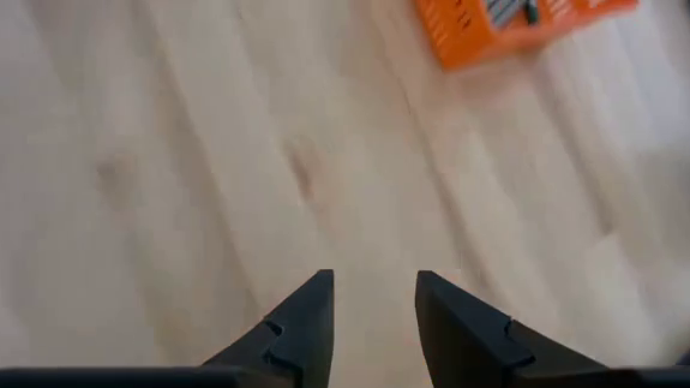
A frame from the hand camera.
Input: Robot, how far are your fingertips from the orange bin at column 469, row 41?
(a) 36.2 cm
(b) 19.2 cm
(c) 10.2 cm
Output: b
